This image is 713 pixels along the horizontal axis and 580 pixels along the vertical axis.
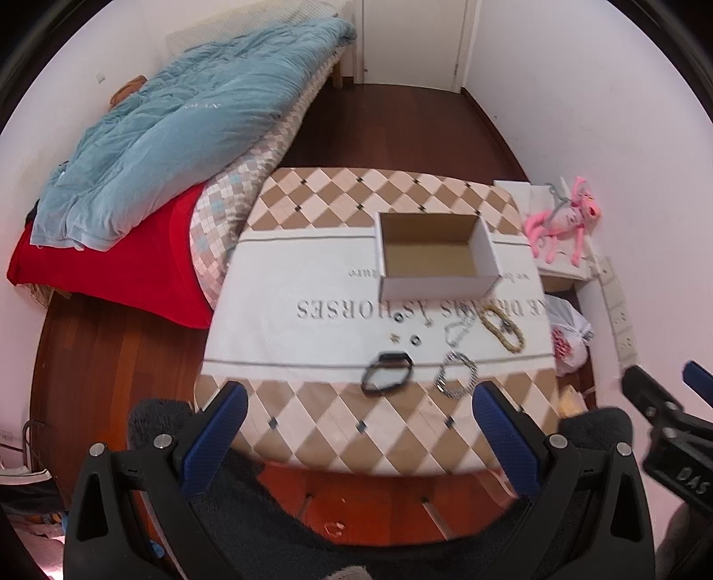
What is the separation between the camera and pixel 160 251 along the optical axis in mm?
462

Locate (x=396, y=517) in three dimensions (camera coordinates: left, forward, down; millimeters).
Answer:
(-110, 612, 625)

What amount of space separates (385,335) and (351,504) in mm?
585

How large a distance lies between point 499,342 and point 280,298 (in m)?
0.355

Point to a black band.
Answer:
[386, 374]

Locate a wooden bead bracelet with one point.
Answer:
(502, 329)

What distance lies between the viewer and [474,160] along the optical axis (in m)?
1.309

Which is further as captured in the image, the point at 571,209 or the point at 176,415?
the point at 571,209

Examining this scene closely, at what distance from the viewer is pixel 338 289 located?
1.407ft

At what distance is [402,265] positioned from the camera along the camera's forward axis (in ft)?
1.467

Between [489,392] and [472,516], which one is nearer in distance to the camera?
[489,392]

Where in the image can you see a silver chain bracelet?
(457, 374)

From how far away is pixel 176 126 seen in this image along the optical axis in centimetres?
40.4

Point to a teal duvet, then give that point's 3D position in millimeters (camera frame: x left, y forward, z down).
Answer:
(178, 125), at (396, 405, -390)

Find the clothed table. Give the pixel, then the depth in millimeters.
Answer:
[311, 285], 433 millimeters

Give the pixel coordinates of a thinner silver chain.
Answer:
[456,331]

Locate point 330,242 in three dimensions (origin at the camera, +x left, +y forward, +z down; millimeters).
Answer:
(49, 470, -107)

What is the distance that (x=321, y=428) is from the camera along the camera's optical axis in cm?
33.8

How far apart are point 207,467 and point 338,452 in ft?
0.968

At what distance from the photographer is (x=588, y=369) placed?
0.721m

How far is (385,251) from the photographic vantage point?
0.457 m

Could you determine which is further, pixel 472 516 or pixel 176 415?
pixel 472 516

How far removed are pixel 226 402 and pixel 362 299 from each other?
0.340 meters
